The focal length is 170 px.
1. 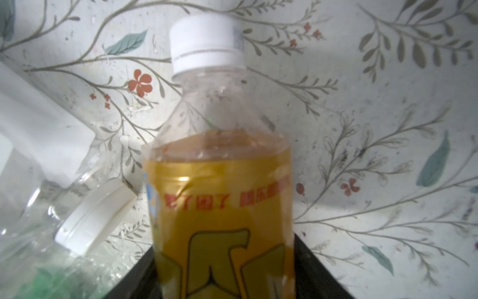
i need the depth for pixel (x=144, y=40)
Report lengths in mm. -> 101mm
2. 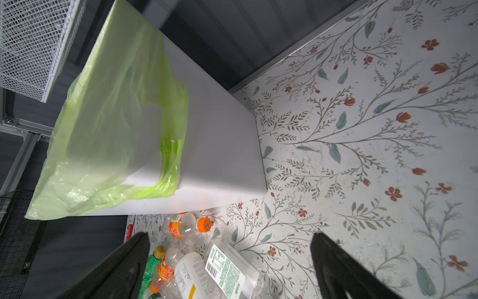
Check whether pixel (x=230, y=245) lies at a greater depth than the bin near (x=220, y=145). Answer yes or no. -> Yes
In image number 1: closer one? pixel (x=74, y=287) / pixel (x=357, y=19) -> Pixel (x=357, y=19)
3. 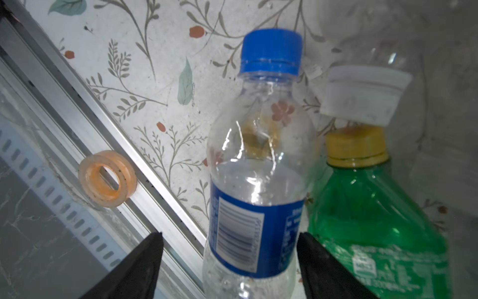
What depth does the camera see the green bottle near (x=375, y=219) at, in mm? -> 96mm
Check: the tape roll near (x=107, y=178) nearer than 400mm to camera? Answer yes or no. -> Yes
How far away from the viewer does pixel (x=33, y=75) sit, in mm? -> 142mm
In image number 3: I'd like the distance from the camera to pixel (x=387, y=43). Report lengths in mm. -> 101mm
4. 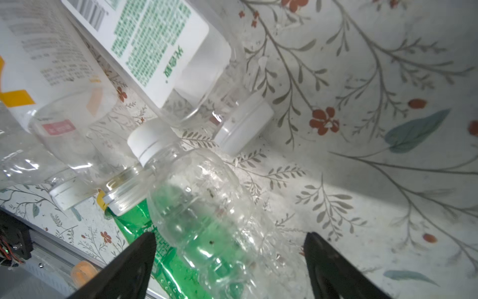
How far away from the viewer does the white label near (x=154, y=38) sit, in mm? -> 95mm
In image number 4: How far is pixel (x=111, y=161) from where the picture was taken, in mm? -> 135mm
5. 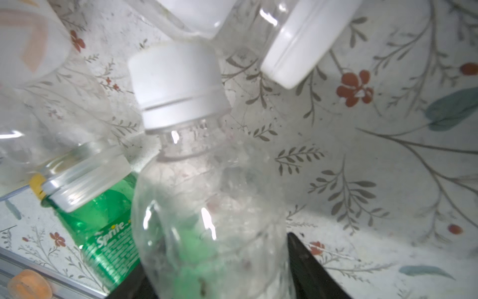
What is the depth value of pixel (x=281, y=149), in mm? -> 108mm
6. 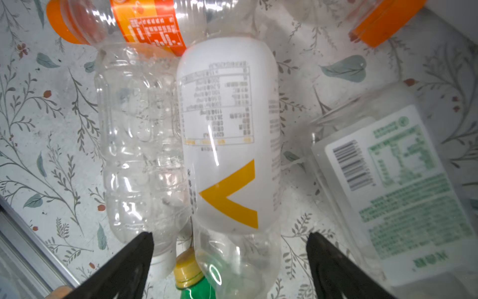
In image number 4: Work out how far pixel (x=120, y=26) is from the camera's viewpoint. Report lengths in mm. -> 99mm
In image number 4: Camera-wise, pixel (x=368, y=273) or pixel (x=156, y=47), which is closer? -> Pixel (x=156, y=47)
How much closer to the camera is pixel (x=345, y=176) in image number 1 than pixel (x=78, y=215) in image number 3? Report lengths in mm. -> 60mm
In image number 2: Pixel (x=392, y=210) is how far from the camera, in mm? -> 226mm
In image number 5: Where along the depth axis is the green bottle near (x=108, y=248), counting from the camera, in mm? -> 100mm
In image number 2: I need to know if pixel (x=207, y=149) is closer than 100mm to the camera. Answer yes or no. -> No
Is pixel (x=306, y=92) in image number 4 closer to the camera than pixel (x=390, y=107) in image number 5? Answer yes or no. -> No
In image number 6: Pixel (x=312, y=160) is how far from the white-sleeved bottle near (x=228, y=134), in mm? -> 94mm
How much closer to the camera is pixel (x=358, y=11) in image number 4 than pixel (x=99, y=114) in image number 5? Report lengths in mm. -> 29mm
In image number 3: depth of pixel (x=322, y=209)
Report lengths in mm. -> 114mm
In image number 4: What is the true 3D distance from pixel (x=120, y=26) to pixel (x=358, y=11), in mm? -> 140mm
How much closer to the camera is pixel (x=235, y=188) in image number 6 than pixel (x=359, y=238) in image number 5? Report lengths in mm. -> 24mm
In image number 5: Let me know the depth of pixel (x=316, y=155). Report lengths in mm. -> 105mm
